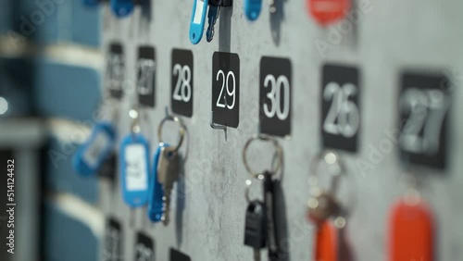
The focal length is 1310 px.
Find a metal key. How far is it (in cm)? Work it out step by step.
Position in the image: (168, 177)
Endpoints: (165, 224), (168, 147)
Span in the image = sqrt((168 - 165)^2 + (224 - 147)^2) = 77 px
Actual span: about 5.0 cm
Depth = focal length * actual span / span in the image = 1310 * 5.0 / 77 = 85.1 cm
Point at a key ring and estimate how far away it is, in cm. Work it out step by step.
Position in the image: (265, 140)
Endpoints: (255, 178), (269, 136)
Span in the image = sqrt((269 - 255)^2 + (178 - 136)^2) = 44 px
Actual span: about 2.6 cm
Depth = focal length * actual span / span in the image = 1310 * 2.6 / 44 = 77.4 cm
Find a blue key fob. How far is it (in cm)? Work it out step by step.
Position in the image: (156, 190)
Endpoints: (155, 221), (160, 143)
Span in the image = sqrt((160 - 155)^2 + (221 - 143)^2) = 78 px
Actual span: about 5.1 cm
Depth = focal length * actual span / span in the image = 1310 * 5.1 / 78 = 85.7 cm
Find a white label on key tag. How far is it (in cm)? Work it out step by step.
Position in the image: (136, 167)
Endpoints: (134, 144), (137, 190)
Span in the image = sqrt((137 - 134)^2 + (190 - 144)^2) = 46 px
Actual span: about 3.2 cm
Depth = focal length * actual span / span in the image = 1310 * 3.2 / 46 = 91.1 cm
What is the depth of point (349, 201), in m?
0.704
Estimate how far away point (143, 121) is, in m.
0.929
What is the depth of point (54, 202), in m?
1.203
